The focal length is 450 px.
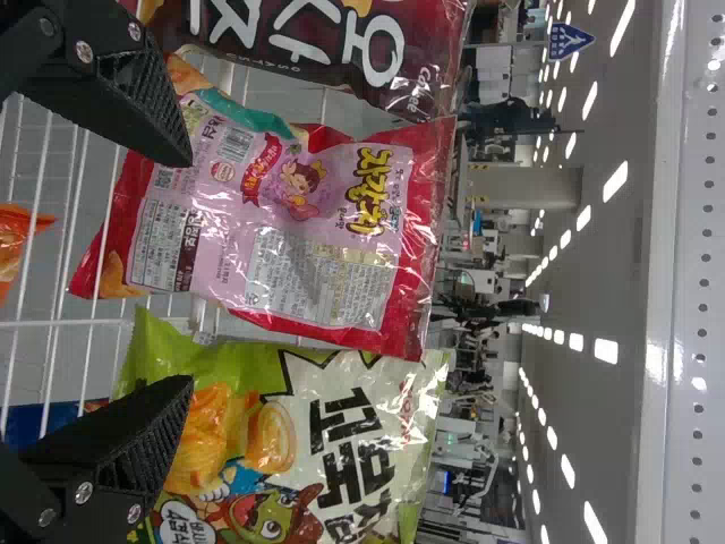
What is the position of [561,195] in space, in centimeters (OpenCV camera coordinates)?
(246.0, -94.0, 564.8)

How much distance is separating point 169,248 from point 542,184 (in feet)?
19.79

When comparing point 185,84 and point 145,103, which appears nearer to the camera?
point 145,103

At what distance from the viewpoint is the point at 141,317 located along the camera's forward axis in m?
0.30

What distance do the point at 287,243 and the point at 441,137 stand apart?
5.18 inches

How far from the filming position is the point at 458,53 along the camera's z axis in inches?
13.50

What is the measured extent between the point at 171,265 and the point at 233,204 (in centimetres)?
5.4

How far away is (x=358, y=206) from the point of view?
29.8cm

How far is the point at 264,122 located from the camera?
32.1 centimetres

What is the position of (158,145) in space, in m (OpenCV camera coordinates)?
(-0.073, -0.043, 0.155)

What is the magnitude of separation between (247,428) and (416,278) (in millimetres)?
150

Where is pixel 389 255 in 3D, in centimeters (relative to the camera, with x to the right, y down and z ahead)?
(1.5, -0.9, 30.2)

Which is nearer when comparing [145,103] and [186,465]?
[145,103]

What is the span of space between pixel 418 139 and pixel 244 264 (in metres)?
0.15

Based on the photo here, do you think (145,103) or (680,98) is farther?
(680,98)

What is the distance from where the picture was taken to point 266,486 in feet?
0.92

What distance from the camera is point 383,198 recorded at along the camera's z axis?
0.987 ft

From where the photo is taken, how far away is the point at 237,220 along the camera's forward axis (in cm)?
28.8

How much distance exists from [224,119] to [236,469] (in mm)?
227

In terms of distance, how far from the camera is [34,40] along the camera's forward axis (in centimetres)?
8.8

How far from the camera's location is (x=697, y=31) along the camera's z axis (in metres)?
0.29
